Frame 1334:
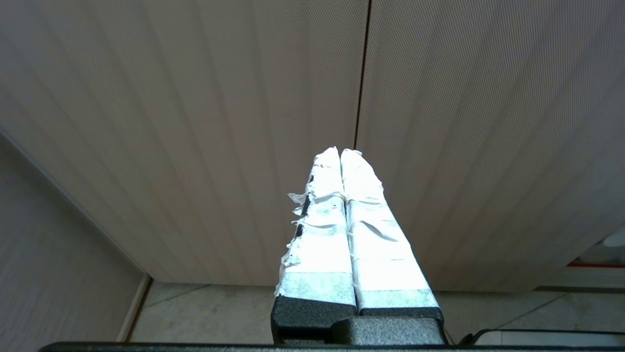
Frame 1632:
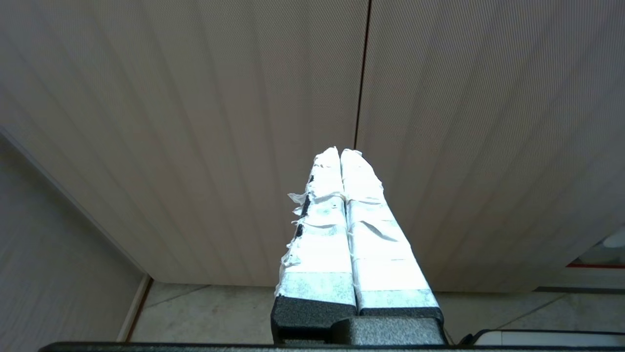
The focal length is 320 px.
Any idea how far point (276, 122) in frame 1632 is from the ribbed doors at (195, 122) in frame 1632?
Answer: About 0.091 meters apart.
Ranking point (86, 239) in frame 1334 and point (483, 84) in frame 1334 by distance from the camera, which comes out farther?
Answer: point (86, 239) in frame 1334
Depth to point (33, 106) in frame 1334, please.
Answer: Around 0.351 meters.
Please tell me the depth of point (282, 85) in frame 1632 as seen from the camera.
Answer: Somewhere near 0.312 meters.
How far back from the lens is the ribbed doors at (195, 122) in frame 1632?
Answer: Somewhere near 0.354 meters.
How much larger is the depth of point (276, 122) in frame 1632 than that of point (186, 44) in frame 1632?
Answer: Around 0.064 meters, I think.
